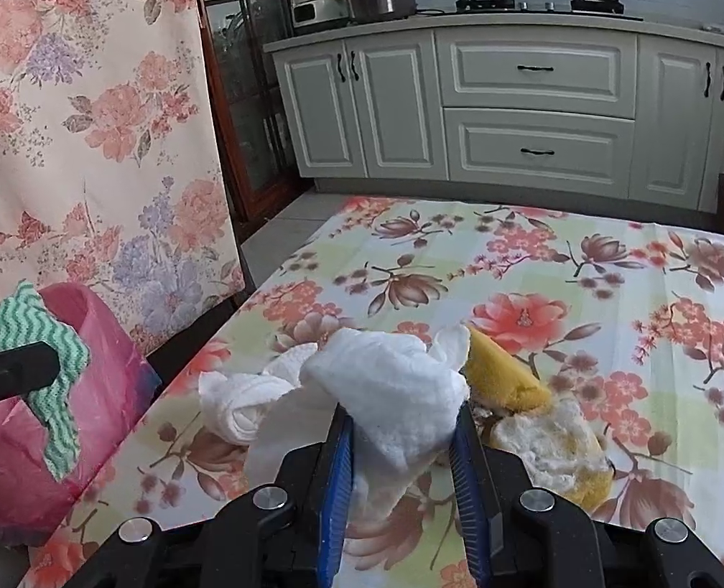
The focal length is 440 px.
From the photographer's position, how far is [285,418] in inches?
4.86

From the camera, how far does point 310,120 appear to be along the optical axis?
192.1cm

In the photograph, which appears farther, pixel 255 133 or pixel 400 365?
pixel 255 133

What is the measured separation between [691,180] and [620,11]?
697mm

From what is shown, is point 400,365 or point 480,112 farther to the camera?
point 480,112

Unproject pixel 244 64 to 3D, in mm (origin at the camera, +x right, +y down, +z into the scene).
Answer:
(-605, -1142, 1956)

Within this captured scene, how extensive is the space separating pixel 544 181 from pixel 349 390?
5.609 feet

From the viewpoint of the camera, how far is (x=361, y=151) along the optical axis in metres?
1.911

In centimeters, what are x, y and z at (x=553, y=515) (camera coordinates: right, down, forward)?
(3.3, 3.9, 6.5)

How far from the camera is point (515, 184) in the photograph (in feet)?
5.432

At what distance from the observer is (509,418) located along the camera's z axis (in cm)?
23.2

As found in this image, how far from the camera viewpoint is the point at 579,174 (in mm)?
1494

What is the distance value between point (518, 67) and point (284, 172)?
1340mm

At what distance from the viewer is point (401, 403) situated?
102 millimetres

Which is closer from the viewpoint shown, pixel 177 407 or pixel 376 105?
pixel 177 407

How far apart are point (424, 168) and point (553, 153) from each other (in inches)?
21.73

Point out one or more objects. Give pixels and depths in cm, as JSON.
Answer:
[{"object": "table", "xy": [720, 336], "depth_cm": 26.6}, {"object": "rolled white tissue", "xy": [242, 400], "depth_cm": 26.5}, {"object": "crumpled white paper towel", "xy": [397, 393], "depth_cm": 10.2}]

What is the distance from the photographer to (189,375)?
358 mm
